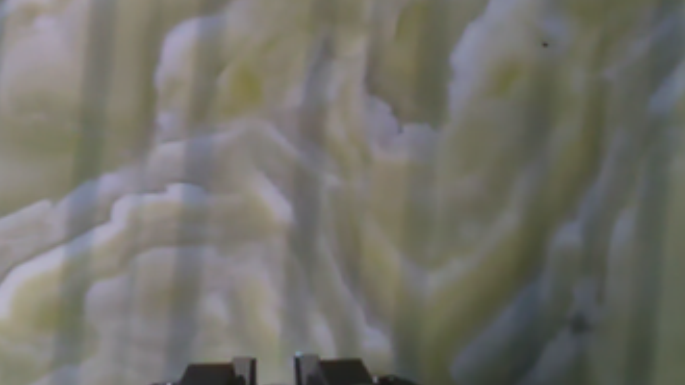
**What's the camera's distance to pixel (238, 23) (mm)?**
~334 mm.

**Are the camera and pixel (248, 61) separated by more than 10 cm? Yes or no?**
Yes.

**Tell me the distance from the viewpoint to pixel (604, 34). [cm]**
~33.4 cm.

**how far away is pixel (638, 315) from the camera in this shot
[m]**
~0.338 m.

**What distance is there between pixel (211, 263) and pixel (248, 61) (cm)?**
~7.4 cm.

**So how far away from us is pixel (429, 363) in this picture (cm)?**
~33.8 cm.

